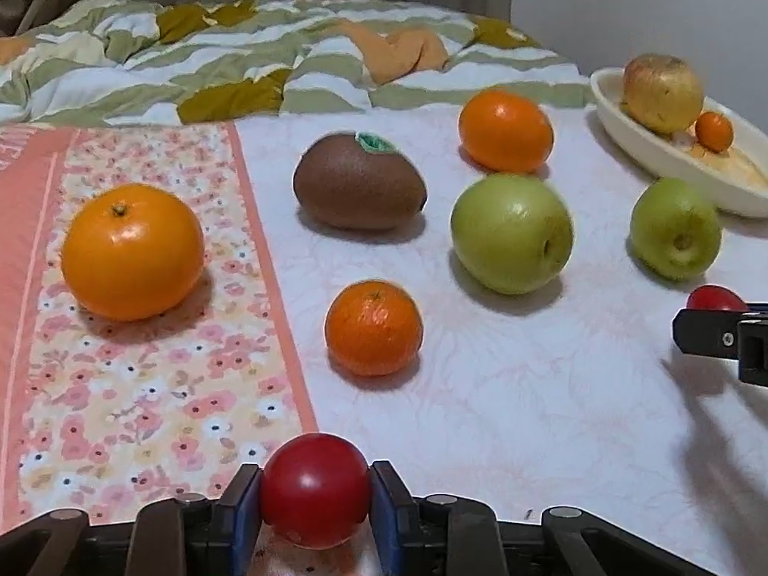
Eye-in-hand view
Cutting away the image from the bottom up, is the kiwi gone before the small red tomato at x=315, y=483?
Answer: no
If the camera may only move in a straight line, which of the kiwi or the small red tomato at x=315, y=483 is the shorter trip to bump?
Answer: the small red tomato
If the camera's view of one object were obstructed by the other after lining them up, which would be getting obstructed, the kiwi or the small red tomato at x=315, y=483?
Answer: the kiwi
